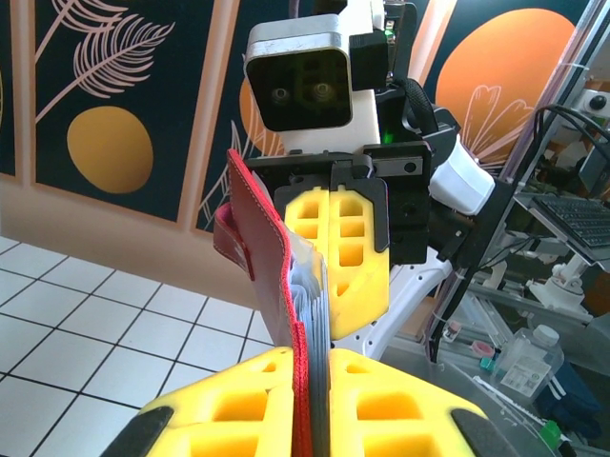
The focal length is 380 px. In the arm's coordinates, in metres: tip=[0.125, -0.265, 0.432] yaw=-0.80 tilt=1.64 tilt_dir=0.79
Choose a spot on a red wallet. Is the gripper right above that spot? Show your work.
Red wallet: pixel (251, 237)
Going straight down, the gripper lands at: (308, 367)
Gap right in the picture ≈ -0.024 m
Gap up in the picture ≈ 0.063 m
Picture right, in the arm's axes = (cos(yaw), sin(yaw)) = (cos(-0.80), sin(-0.80)) = (0.697, -0.717)
Picture up, in the arm's axes = (-sin(yaw), cos(yaw)) = (0.717, 0.697)
Move = gap right × picture right + gap up × picture up = -0.024 × (0.697, -0.717) + 0.063 × (0.717, 0.697) = (0.028, 0.061) m
New position = tip + move = (0.125, -0.265) + (0.028, 0.061) = (0.153, -0.204) m
Distance to move = √(0.028² + 0.061²) = 0.067 m
Lined up (within 0.02 m)? 0.067 ≥ 0.02, so no
